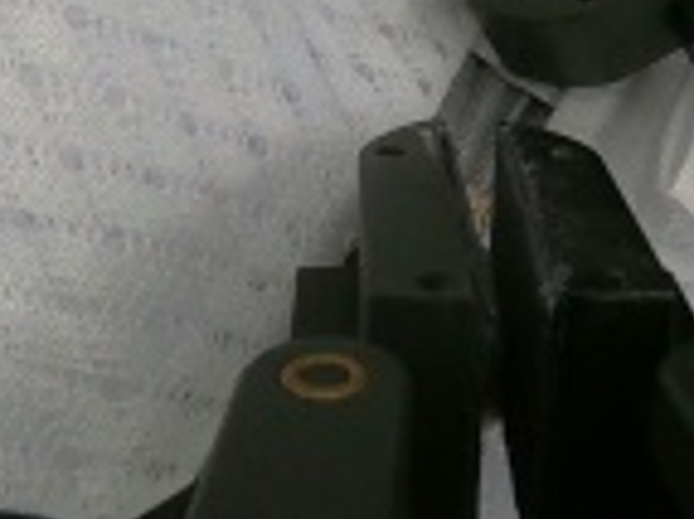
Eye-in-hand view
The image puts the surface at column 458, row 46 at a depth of 12cm.
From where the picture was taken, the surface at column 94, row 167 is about 10cm away.
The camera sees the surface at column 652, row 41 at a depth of 11cm.
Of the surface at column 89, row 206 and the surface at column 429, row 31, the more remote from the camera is the surface at column 429, row 31.
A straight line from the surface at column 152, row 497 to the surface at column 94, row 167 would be 3cm long.
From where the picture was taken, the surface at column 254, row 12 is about 11cm away.
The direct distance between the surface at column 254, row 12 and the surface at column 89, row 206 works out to 3cm.
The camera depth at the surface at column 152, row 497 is 10cm.
